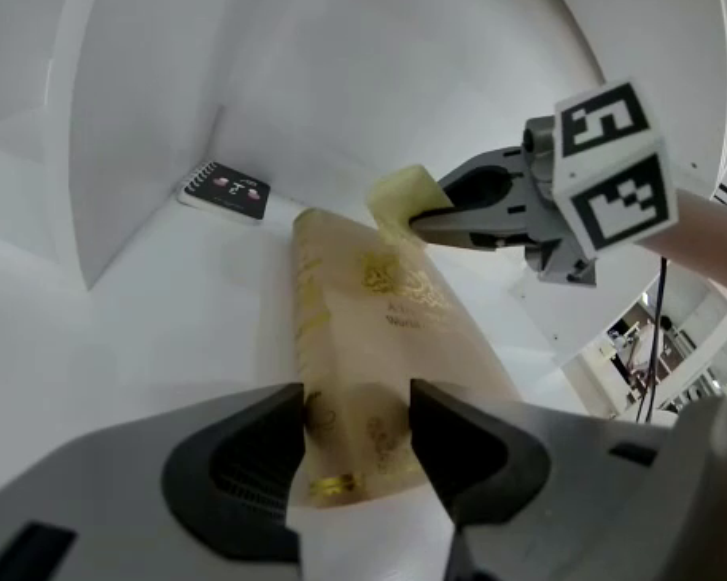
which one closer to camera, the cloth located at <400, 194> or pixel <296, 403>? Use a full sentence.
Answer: When the cloth located at <400, 194> and pixel <296, 403> are compared by distance to the camera, the closer is pixel <296, 403>.
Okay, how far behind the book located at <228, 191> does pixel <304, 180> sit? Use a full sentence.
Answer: The offset in depth of pixel <304, 180> relative to the book located at <228, 191> is 3.1 in.
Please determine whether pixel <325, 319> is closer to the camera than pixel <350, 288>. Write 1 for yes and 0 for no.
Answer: 1
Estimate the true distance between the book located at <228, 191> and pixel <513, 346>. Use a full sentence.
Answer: The 3D distance between the book located at <228, 191> and pixel <513, 346> comes to 17.4 in.
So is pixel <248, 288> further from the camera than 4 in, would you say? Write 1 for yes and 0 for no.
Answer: 1
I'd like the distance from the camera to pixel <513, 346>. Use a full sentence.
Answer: The camera is separated from pixel <513, 346> by 13.7 in.
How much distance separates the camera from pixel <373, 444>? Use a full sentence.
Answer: In camera coordinates, pixel <373, 444> has a depth of 3.5 in.
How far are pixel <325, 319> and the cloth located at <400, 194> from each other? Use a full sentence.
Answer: The actual distance between pixel <325, 319> and the cloth located at <400, 194> is close to 4.8 in.
